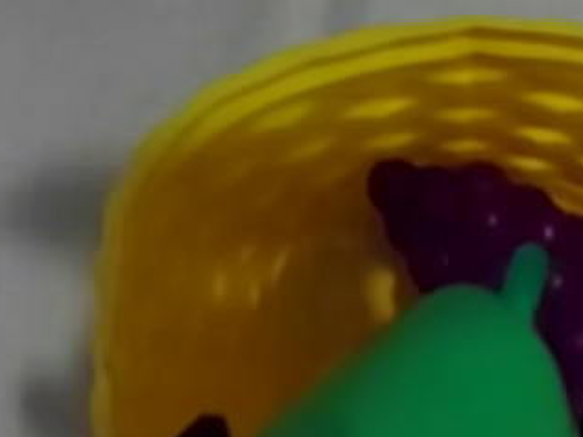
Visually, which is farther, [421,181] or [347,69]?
[421,181]

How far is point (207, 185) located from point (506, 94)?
0.092 m

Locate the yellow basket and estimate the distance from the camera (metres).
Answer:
(166, 266), 0.209 metres

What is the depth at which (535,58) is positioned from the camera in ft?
0.594

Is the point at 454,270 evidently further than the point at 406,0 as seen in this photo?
No

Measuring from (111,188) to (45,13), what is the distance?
107 millimetres

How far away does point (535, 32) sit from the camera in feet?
0.570

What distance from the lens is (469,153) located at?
0.780 feet

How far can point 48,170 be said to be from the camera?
0.322 meters

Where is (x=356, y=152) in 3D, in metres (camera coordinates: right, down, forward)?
(0.022, -0.022, 0.236)

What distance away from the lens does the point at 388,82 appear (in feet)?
0.652

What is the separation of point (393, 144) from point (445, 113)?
25mm

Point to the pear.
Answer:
(417, 434)

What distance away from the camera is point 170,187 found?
19.9 centimetres

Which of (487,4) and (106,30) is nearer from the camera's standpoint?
(487,4)

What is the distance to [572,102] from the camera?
19.7 cm

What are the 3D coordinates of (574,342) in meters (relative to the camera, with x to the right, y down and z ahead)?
(0.090, 0.039, 0.213)

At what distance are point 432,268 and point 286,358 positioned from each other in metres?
0.070

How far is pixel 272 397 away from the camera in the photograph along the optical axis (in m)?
0.262
